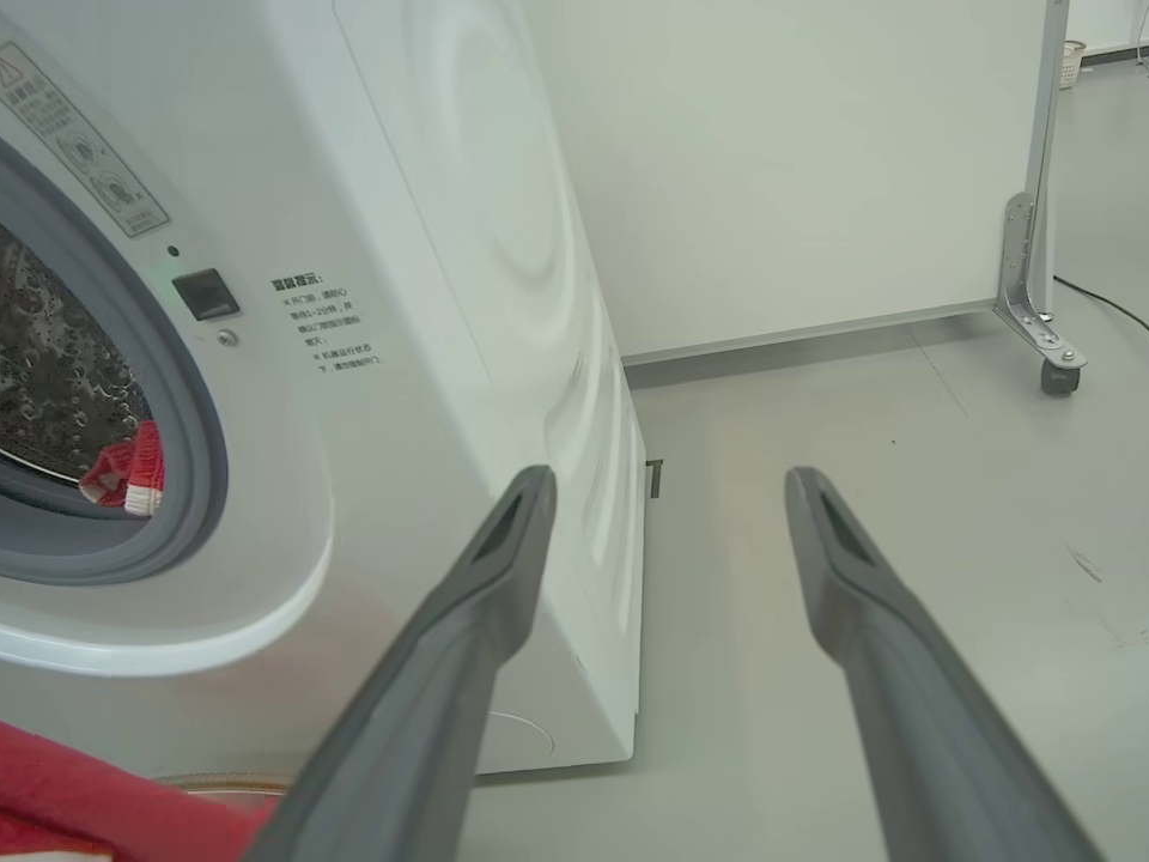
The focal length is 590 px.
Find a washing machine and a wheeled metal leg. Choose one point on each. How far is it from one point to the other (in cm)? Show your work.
Washing machine: pixel (235, 241), depth ≈ 23.9 cm
Wheeled metal leg: pixel (1064, 360), depth ≈ 80.0 cm
Offset across the image ≈ 74.6 cm
Depth offset = 80.0 - 23.9 = 56.1 cm
Total distance = √(offset across the image² + depth offset²) = √(74.6² + 56.1²) = 93.3 cm
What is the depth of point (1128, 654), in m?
0.53
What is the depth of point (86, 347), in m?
0.62
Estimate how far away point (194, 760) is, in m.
0.53
